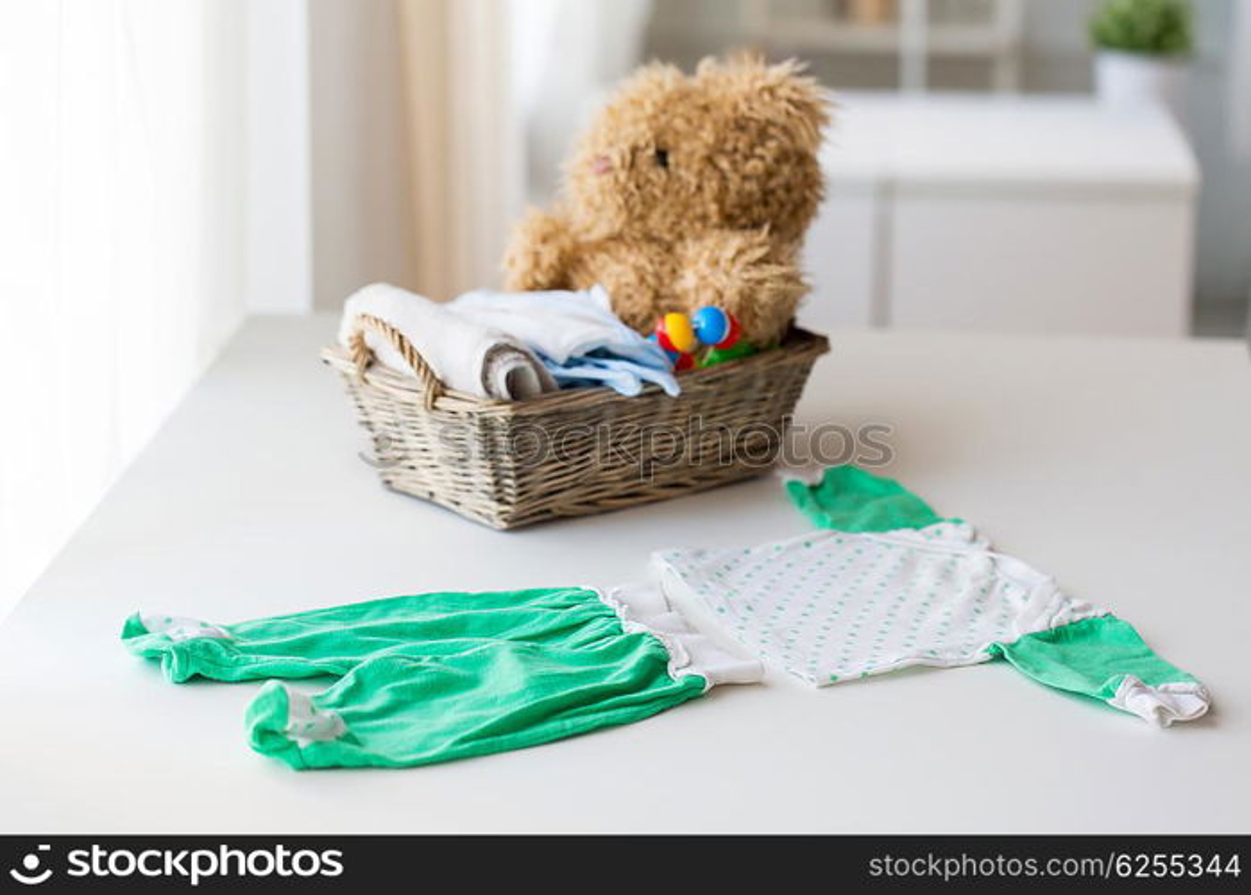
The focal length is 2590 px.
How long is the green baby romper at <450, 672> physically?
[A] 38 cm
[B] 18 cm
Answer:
A
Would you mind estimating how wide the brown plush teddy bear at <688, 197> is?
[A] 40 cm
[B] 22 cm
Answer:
B
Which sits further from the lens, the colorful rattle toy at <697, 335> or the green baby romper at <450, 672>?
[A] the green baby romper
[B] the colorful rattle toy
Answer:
B
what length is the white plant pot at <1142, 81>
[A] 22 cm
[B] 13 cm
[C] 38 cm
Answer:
B
